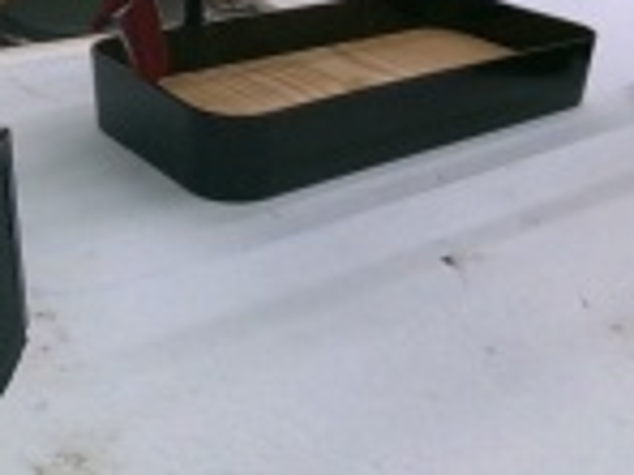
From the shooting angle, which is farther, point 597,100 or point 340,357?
point 597,100

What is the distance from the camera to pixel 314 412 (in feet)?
0.679

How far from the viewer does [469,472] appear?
0.195 meters

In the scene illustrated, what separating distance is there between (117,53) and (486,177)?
138mm

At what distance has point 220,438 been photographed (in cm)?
19.8

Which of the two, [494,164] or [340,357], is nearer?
[340,357]

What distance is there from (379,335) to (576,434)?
5.2cm

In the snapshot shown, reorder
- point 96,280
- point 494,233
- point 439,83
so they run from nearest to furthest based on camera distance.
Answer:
point 96,280, point 494,233, point 439,83

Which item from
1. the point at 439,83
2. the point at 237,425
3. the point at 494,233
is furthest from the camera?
the point at 439,83

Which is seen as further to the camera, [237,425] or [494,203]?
[494,203]

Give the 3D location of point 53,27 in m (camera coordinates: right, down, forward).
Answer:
(-0.359, -0.285, 1.225)

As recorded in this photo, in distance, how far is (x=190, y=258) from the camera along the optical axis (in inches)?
10.32

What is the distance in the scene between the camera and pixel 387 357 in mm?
227

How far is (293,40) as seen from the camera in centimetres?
40.1

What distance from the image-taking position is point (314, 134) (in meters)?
0.297

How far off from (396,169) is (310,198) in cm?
4.0

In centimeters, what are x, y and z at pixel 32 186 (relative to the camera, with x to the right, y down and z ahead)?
(-9.3, -1.7, 29.7)

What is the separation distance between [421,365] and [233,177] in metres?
0.097

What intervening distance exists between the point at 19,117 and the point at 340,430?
207 millimetres

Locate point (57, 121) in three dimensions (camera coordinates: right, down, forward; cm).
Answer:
(-9.8, -4.4, 34.5)

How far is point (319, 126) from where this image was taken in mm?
297

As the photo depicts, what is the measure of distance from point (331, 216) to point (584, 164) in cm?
10.5

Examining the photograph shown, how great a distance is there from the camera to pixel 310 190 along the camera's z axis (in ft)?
0.996
